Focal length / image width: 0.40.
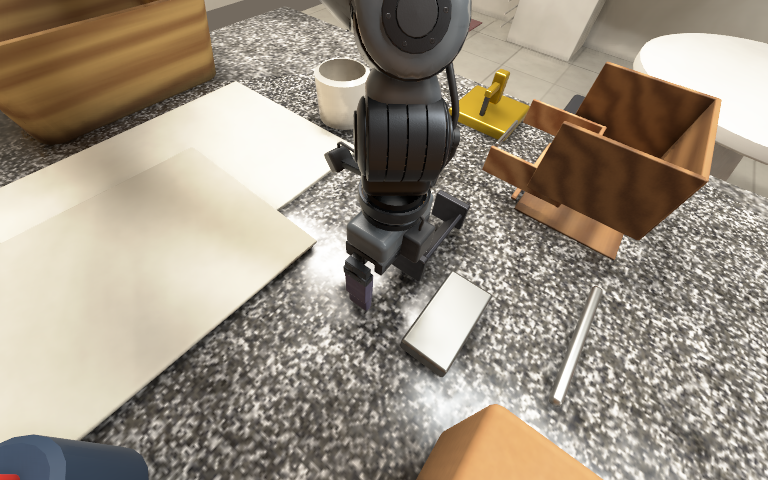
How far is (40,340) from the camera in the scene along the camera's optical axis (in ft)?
1.146

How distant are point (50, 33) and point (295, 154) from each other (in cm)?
36.5

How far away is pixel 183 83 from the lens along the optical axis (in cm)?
65.4

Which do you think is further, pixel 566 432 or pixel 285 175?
pixel 285 175

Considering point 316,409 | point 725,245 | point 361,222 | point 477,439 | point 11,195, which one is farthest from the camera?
point 725,245

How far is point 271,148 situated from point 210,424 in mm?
423

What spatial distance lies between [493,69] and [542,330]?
2.755m

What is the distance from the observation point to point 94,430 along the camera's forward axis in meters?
0.316

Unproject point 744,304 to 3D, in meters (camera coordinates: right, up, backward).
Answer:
(0.498, -0.089, -0.448)

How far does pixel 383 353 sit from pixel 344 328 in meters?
0.056

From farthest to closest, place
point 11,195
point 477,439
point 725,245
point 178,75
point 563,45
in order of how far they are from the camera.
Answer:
1. point 563,45
2. point 178,75
3. point 725,245
4. point 11,195
5. point 477,439

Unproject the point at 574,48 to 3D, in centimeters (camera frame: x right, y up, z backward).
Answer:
(158.0, 158.8, -269.1)

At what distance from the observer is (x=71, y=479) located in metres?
0.201

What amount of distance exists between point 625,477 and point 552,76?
298.4 centimetres

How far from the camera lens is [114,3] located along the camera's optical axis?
69.3 centimetres

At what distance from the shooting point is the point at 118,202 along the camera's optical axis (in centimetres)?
46.8

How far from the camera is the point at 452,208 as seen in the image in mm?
454

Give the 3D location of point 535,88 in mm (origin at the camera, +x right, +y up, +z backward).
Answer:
(1158, 1158, -2479)

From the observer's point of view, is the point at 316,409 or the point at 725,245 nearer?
the point at 316,409

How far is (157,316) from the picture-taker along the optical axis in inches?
14.68

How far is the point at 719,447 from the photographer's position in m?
0.342

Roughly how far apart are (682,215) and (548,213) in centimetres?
23.7
